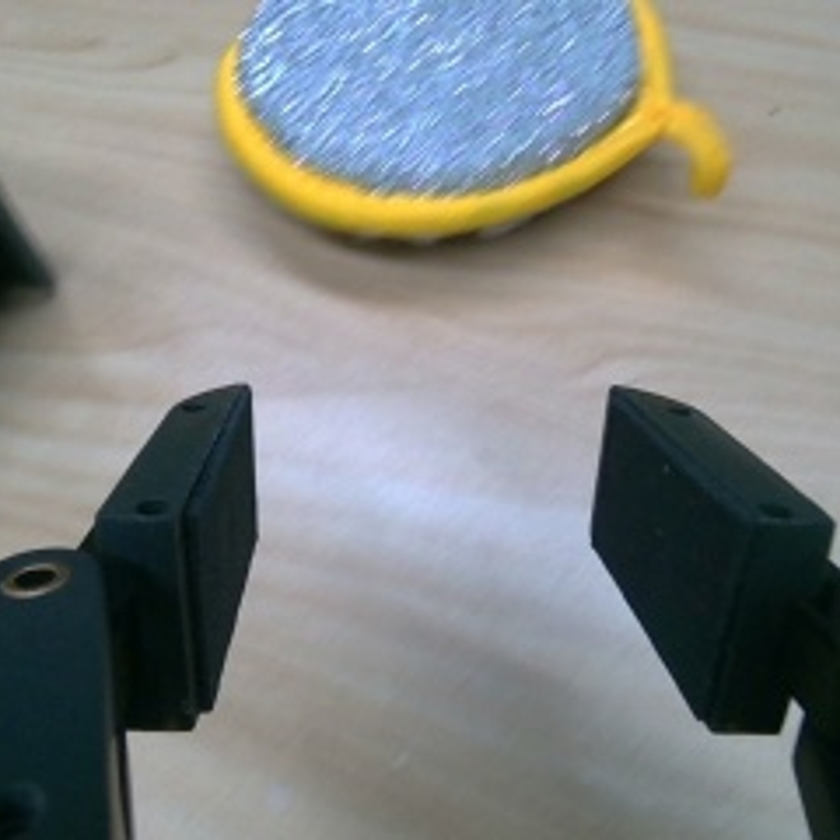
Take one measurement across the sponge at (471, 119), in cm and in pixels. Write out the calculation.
True size ~ 11.7 cm
Endpoints: (222, 119), (712, 119)
Size in the image = 712 - 222 = 490 px
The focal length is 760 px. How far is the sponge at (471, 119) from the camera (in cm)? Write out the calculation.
Distance = focal length * true size / size in the image = 760 * 11.7 / 490 = 18.1 cm
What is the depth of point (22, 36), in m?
0.271
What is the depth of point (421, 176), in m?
0.173
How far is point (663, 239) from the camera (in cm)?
18.8
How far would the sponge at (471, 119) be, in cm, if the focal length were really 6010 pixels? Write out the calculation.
Distance = focal length * true size / size in the image = 6010 * 11.7 / 490 = 143.5 cm
